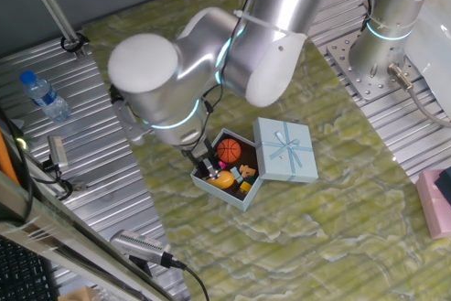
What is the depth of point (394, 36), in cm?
107.2
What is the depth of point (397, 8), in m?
0.992
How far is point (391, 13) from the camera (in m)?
1.009
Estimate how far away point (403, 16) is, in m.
1.012
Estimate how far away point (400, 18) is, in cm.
101.7
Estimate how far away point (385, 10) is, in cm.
101.2
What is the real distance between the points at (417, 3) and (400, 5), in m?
0.041
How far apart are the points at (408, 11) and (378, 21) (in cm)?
8.1
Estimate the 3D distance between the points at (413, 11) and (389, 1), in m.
0.065
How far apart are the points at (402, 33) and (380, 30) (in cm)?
5.6
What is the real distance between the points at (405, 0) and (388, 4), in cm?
4.4
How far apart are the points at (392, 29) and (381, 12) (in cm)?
5.6
